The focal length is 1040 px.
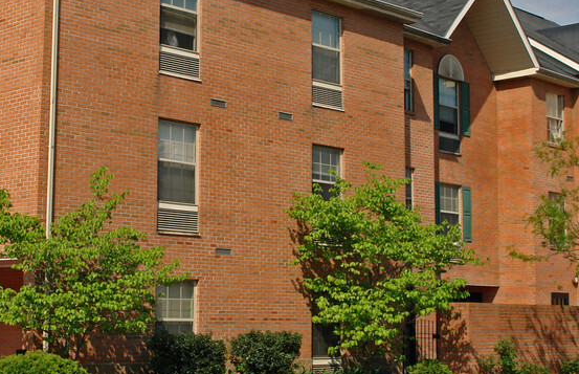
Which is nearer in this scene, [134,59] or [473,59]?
[134,59]

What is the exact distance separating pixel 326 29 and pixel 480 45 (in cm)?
816

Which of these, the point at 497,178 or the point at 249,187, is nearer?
the point at 249,187

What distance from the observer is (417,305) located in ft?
73.7

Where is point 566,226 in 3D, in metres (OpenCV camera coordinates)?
(6.17, 0.87, 23.35)

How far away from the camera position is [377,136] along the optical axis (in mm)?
24755

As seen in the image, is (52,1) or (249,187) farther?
(249,187)

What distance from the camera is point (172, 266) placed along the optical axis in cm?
1825

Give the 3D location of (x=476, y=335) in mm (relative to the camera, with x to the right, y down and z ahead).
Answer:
(4439, 3511, 24975)

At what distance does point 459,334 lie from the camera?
24.8 m

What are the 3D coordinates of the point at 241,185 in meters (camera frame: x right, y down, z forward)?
(-1.00, -0.03, 21.56)

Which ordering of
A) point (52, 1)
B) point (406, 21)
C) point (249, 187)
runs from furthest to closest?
point (406, 21) → point (249, 187) → point (52, 1)

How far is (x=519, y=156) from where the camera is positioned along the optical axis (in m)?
30.6

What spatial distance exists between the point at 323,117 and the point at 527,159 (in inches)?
369

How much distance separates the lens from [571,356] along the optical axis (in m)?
27.8

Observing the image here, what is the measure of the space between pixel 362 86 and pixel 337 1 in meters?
2.12

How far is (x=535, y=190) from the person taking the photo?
3049 centimetres

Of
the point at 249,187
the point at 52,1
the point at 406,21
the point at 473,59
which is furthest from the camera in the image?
the point at 473,59

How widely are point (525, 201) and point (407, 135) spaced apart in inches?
228

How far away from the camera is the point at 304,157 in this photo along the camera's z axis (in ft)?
75.4

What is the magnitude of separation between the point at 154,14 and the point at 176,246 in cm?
457

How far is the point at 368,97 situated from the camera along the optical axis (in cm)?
2462

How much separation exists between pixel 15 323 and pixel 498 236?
17393 mm
